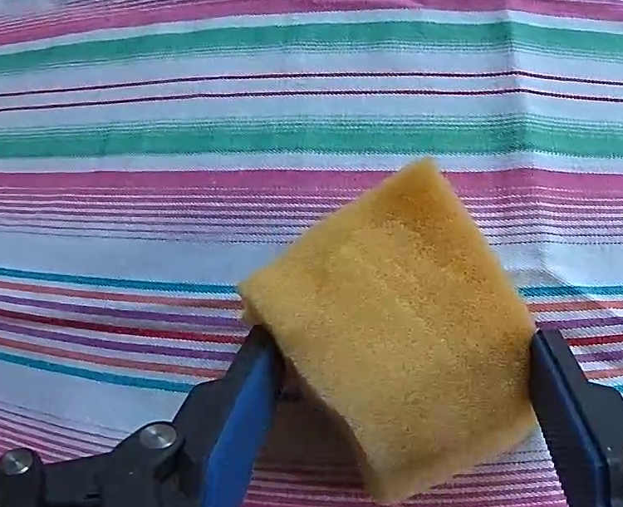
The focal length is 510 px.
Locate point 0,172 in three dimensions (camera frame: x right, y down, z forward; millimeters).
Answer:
(-131, -29, 181)

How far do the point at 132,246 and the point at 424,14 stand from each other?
134 millimetres

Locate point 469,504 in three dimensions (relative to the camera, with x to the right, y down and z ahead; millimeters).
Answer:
(39, 68, 120)

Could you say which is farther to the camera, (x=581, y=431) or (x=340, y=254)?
(x=340, y=254)

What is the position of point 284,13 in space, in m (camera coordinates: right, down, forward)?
(-0.013, -0.093, 0.185)

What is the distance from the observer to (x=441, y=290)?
11.5 cm

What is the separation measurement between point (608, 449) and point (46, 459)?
157 mm

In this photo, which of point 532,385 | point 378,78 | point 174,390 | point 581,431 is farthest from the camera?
point 378,78

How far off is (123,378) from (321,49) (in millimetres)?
132

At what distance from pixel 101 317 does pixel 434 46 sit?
148 millimetres

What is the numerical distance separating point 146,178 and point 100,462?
0.11 metres

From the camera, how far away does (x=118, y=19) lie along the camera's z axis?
19.9 centimetres

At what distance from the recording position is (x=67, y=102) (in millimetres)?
188

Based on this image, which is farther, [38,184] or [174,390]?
[38,184]

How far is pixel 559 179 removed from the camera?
0.480ft

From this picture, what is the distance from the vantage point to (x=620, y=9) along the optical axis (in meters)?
0.16

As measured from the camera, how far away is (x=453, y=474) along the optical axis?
0.11 meters

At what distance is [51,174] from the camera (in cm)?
17.7

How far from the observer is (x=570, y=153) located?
0.487 feet

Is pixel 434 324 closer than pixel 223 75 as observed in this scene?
Yes

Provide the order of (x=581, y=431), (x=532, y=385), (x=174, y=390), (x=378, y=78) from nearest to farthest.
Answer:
(x=581, y=431) → (x=532, y=385) → (x=174, y=390) → (x=378, y=78)

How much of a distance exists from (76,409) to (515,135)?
0.550ft

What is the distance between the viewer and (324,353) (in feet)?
0.36
